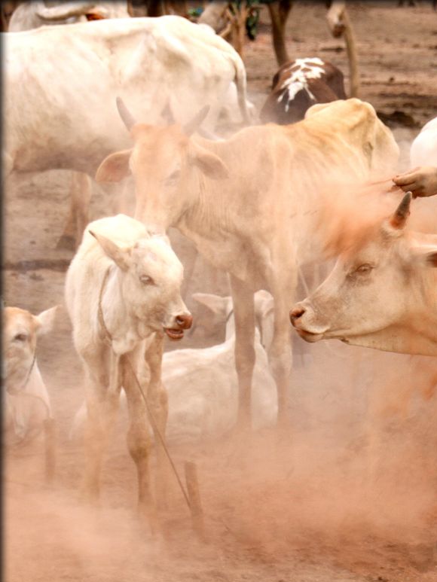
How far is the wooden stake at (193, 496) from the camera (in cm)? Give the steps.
Opposite edges: (188, 461), (198, 537)
Physical span ≈ 34.1 cm
Span in the image = √((198 − 188)² + (537 − 461)²) = 77 px
Focal length ≈ 2740 px
Depth = focal length × physical span / span in the image = 2740 × 34.1 / 77 = 1213.4 cm
